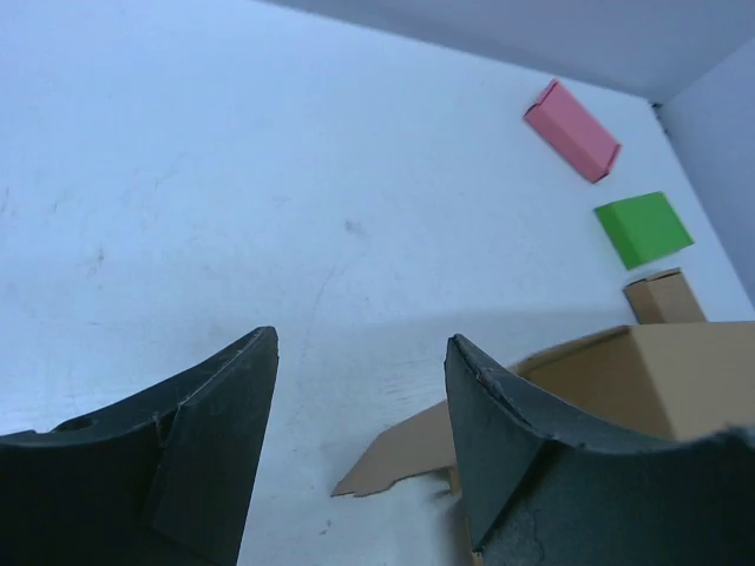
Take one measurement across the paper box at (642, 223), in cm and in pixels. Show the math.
True span ~ 8.2 cm
Endpoints: (631, 198), (658, 258)
Apparent span = sqrt((658 - 631)**2 + (258 - 198)**2) = 66 px
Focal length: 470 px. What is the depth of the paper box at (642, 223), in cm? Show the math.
Distance from the camera = focal length * true span / apparent span = 470 * 8.2 / 66 = 58.4 cm
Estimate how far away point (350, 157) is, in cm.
43.5
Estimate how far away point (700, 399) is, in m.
0.219
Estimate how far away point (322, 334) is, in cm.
35.3
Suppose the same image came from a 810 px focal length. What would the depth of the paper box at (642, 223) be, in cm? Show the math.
Distance from the camera = focal length * true span / apparent span = 810 * 8.2 / 66 = 100.6 cm
